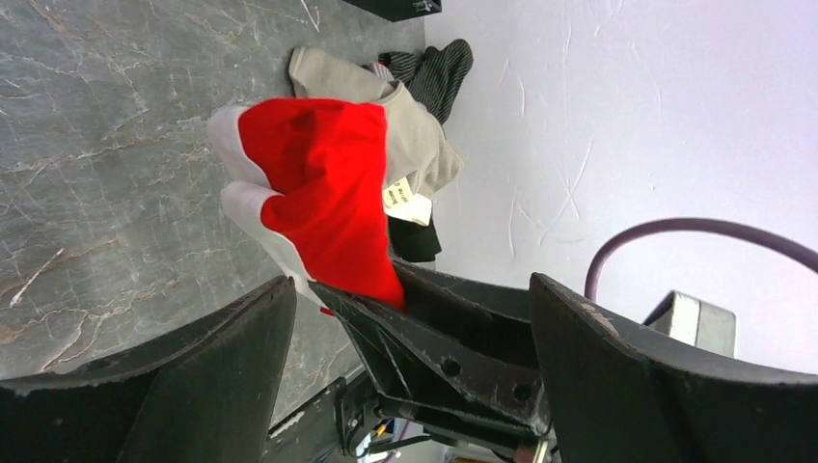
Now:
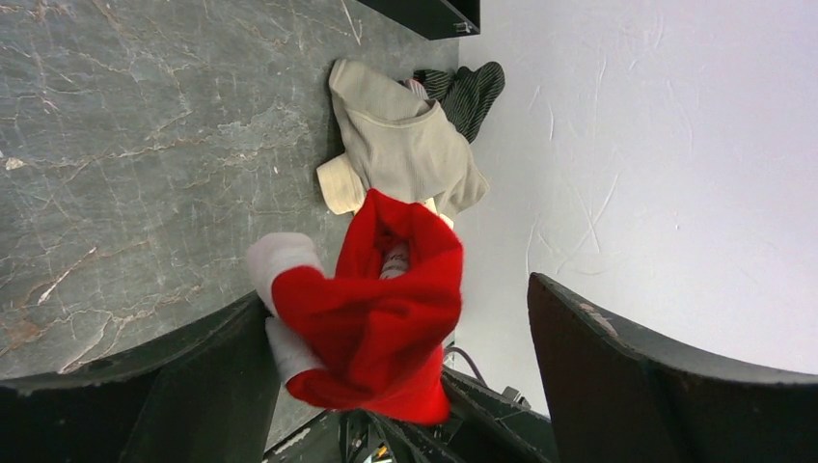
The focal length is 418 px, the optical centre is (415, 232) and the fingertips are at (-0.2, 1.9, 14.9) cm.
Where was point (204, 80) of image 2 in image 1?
[158, 77]
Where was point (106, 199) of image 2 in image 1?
[68, 200]
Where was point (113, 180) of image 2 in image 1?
[73, 182]
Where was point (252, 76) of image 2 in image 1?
[208, 70]
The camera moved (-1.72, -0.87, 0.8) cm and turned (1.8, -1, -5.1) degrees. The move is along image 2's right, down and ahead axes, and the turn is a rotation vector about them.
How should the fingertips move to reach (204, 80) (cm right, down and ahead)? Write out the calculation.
Same point in image 1: (158, 77)
Lens distortion: small, but the parallax is too slight for a reliable depth
Depth ≈ 26.1 cm
Right of the camera ≈ -13.3 cm
Down from the camera ≈ -9.6 cm
Offset = (right, down, depth) - fingertips = (-13.3, -9.6, 26.1) - (-0.2, 1.9, 14.9) = (-13.1, -11.5, 11.2) cm
Between the fingers? no
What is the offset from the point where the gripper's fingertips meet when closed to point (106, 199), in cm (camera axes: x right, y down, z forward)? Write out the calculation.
Same point in image 1: (68, 200)
Lens distortion: small, but the parallax is too slight for a reliable depth
Depth ≈ 21.1 cm
Right of the camera ≈ -15.8 cm
Down from the camera ≈ -1.7 cm
Offset = (right, down, depth) - fingertips = (-15.8, -1.7, 21.1) - (-0.2, 1.9, 14.9) = (-15.6, -3.6, 6.2) cm
Between the fingers? no
